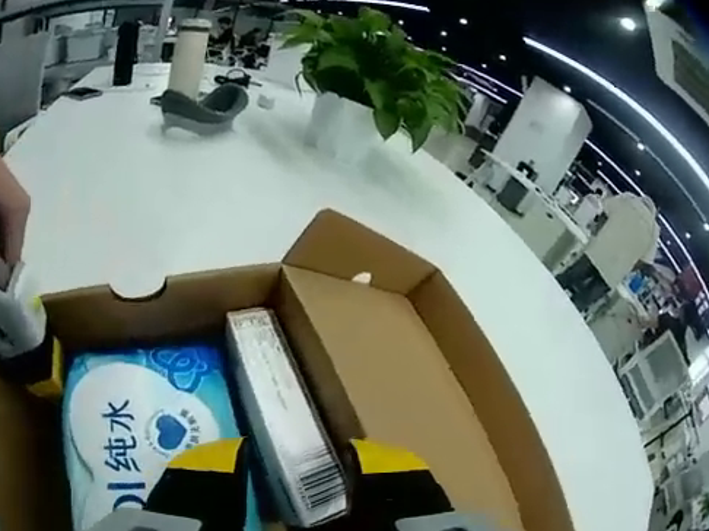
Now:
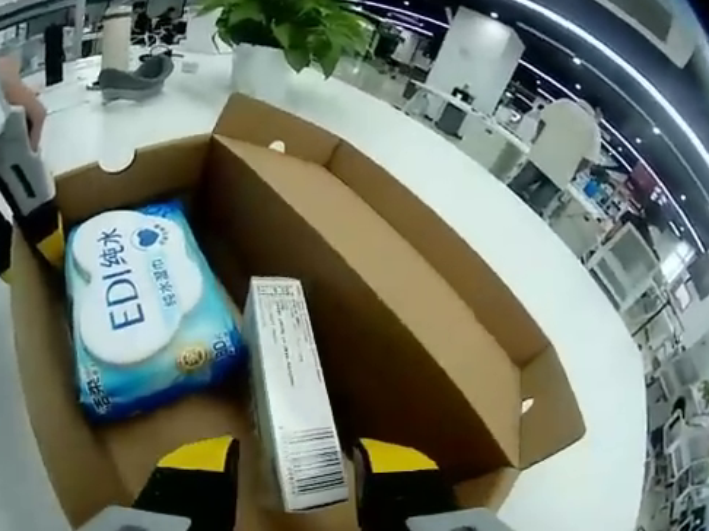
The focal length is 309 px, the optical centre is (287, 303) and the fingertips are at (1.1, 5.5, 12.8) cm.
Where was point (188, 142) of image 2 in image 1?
[247, 273]
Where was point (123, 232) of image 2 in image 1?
[137, 412]
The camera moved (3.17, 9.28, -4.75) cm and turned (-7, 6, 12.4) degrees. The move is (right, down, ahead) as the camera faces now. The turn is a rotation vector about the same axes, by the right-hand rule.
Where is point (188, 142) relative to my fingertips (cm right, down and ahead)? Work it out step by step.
In image 1: (247, 273)
Lens distortion: too large to triangulate
Estimated depth ≈ 19.8 cm
Right of the camera ≈ -7.3 cm
Down from the camera ≈ -12.0 cm
From the fingertips = (right, down, depth) - fingertips = (-7.3, -12.0, 19.8) - (1.1, 5.5, 12.8) = (-8.4, -17.5, 7.0) cm
Would closing now pinch that exact spot? no
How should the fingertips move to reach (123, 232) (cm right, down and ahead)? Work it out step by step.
In image 1: (137, 412)
Lens distortion: too large to triangulate
Estimated depth ≈ 16.8 cm
Right of the camera ≈ -10.2 cm
Down from the camera ≈ -4.4 cm
From the fingertips = (right, down, depth) - fingertips = (-10.2, -4.4, 16.8) - (1.1, 5.5, 12.8) = (-11.3, -9.9, 4.0) cm
Would closing now pinch that exact spot? no
